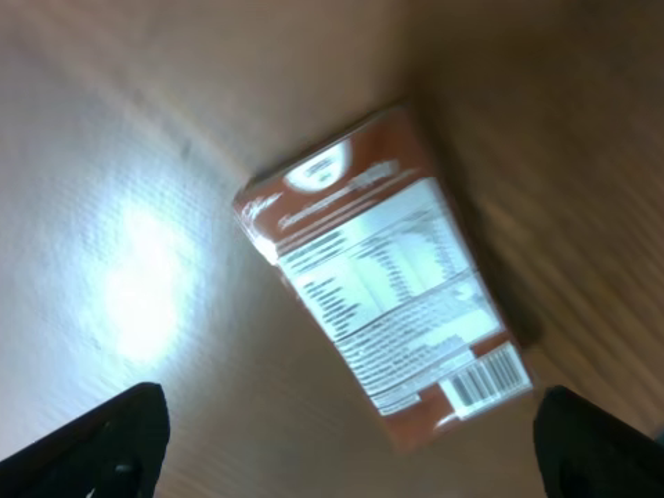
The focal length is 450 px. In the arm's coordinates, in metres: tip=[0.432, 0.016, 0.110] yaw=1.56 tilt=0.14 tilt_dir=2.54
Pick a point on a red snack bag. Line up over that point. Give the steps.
Red snack bag: at (349, 222)
Going straight down, the gripper lands at: (328, 255)
Gap right in the picture ≈ 0.008 m
Gap up in the picture ≈ 0.014 m
Picture right, in the arm's axes = (cos(yaw), sin(yaw)) = (cos(1.56), sin(1.56)) = (0.011, 1.000)
Picture up, in the arm's axes = (-sin(yaw), cos(yaw)) = (-1.000, 0.011)
Move = gap right × picture right + gap up × picture up = 0.008 × (0.011, 1.000) + 0.014 × (-1.000, 0.011) = (-0.014, 0.008) m
Goal = tip + move = (0.432, 0.016) + (-0.014, 0.008) = (0.418, 0.024) m
Distance to move = √((-0.014)² + 0.008²) = 0.016 m
Lined up to begin with (within 0.02 m)? 0.016 < 0.02, so yes
